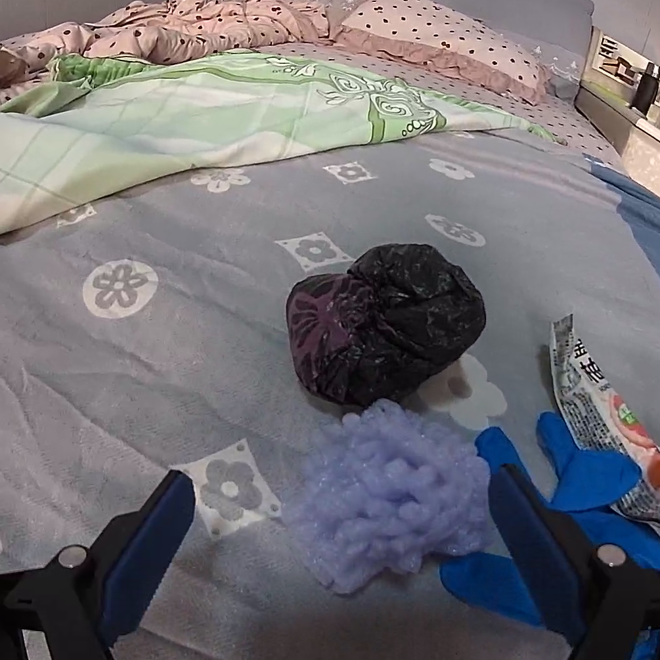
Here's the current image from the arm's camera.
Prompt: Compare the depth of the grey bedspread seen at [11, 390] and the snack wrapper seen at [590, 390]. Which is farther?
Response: The snack wrapper

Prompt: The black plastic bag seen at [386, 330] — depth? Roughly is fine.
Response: 15 cm

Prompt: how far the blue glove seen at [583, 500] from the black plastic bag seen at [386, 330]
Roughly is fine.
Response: 12 cm

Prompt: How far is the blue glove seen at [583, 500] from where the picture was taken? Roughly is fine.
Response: 15 cm

